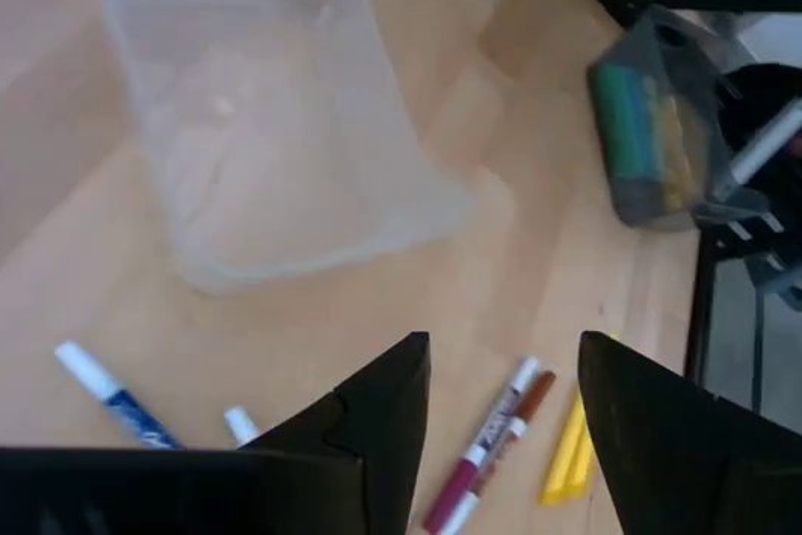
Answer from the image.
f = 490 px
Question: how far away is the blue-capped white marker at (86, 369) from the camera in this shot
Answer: Roughly 21.1 centimetres.

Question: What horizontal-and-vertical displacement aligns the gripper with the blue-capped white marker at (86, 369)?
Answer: Slide 16.7 centimetres left and 5.9 centimetres down.

